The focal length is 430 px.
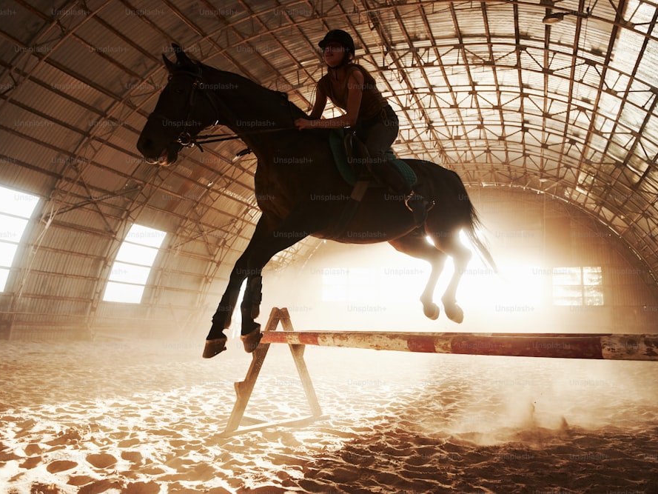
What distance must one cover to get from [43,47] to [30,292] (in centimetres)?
1060

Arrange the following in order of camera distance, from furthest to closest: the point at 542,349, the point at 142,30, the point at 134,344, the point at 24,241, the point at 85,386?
the point at 134,344, the point at 24,241, the point at 142,30, the point at 85,386, the point at 542,349

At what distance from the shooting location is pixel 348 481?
157 inches

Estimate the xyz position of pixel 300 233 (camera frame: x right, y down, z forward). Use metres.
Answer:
(-0.24, -0.11, 3.58)

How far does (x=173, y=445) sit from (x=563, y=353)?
4.35m

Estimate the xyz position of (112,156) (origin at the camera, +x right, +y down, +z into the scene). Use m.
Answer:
(-9.38, -3.92, 18.54)

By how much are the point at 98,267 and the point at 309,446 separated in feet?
63.6

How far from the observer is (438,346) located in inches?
140

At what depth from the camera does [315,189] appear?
12.0ft

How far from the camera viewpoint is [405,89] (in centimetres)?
1983

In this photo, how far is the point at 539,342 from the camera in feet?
9.65

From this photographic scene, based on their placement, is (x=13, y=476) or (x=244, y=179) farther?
(x=244, y=179)

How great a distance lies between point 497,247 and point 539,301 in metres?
4.66

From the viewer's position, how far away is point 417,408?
7675mm

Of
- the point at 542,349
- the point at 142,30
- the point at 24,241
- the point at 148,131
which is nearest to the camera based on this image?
the point at 542,349

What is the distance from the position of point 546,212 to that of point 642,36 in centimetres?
1907

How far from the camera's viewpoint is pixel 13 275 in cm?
1769

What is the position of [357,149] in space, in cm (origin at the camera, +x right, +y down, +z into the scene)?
(27, -91, 397)

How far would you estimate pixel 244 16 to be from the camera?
1459 cm

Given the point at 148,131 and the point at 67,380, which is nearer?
the point at 148,131

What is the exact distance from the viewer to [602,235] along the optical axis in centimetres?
2939

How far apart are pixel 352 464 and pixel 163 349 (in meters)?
16.9

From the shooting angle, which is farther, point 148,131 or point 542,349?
point 148,131
